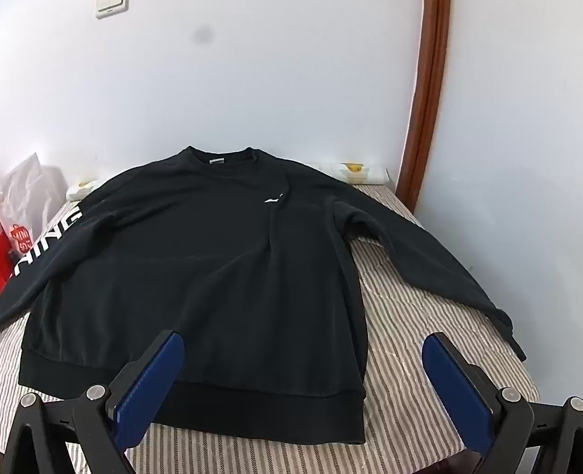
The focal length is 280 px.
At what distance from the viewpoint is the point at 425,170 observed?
31.41 inches

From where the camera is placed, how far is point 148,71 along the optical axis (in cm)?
54.1

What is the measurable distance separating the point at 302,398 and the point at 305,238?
29.3 centimetres

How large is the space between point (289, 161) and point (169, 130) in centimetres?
33.3

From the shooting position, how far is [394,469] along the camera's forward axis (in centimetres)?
19.8

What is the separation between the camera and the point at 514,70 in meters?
0.400

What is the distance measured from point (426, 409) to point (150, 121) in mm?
808

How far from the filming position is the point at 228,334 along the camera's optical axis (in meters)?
0.317

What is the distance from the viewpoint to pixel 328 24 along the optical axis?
546mm

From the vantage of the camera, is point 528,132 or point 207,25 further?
point 207,25

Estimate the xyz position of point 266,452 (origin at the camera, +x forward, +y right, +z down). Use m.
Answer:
(0.215, -0.028, 0.211)

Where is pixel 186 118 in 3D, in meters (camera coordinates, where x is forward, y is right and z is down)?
(0.634, -0.269, -0.304)

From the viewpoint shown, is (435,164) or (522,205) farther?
(435,164)

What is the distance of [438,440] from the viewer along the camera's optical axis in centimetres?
21.7

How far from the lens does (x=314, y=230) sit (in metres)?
0.522

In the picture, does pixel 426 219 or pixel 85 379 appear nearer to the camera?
pixel 85 379

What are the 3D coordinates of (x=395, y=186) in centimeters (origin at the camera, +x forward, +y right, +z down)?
(85.7, 33.6, -16.6)

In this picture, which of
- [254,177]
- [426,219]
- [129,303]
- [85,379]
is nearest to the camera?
[85,379]

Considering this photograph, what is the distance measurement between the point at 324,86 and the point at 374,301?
551 millimetres

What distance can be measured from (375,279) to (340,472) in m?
0.297

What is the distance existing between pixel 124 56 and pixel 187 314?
2.106 ft

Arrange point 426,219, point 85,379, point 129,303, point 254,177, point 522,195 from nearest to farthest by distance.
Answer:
point 85,379 → point 129,303 → point 522,195 → point 254,177 → point 426,219

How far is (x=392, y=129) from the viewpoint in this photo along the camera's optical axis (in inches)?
29.36
